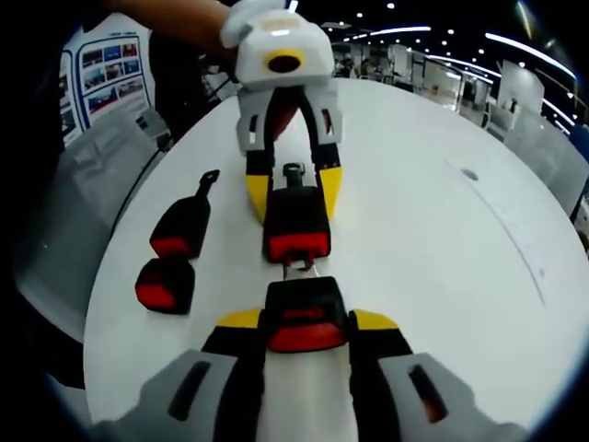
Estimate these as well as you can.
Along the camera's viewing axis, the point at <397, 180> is 23 cm out.
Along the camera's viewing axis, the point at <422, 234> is 16 cm out.
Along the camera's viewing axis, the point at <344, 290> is 14 cm out.
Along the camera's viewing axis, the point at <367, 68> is 393 cm out.
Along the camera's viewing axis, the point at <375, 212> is 19 cm out.
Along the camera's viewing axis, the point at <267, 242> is 14 cm out.
